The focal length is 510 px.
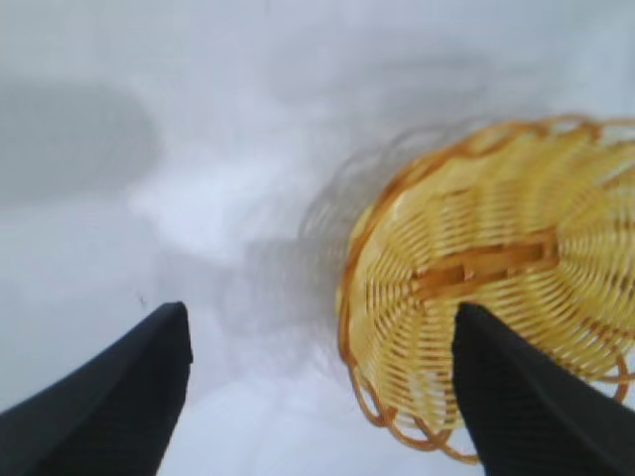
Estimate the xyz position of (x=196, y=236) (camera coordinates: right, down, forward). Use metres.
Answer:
(-0.049, 0.004, 0.196)

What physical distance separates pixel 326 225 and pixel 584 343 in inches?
4.83

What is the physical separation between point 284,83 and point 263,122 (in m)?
0.018

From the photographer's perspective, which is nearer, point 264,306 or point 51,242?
point 51,242

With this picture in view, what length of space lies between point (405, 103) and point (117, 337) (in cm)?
14.9

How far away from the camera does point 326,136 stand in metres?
0.210

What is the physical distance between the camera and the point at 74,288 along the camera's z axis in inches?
7.25

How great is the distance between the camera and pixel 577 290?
22.3 cm

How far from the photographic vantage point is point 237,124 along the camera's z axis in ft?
0.651

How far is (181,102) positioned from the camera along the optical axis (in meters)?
0.191

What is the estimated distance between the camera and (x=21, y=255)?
0.178 meters

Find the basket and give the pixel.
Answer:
(496, 298)

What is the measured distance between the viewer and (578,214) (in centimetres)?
22.3

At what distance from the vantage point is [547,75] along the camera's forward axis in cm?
24.3

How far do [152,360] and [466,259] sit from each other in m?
0.148

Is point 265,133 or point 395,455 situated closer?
point 265,133

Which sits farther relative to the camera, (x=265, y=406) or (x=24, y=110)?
(x=265, y=406)

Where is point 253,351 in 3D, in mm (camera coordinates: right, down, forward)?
(-28, 51, 206)
